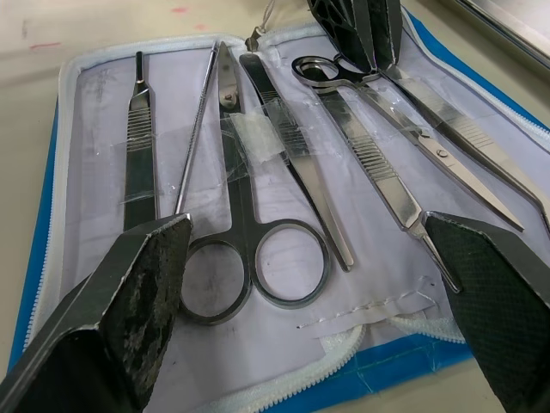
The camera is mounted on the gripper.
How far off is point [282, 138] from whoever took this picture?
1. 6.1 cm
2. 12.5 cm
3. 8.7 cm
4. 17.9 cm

2

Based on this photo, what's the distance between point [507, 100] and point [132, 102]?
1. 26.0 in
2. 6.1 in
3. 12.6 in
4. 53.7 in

2

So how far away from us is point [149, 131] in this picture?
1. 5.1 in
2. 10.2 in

1

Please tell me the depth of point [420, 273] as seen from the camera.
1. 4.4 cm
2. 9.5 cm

2

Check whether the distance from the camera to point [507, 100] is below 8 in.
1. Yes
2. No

1

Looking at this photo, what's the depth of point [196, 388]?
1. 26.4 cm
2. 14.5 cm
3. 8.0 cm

3

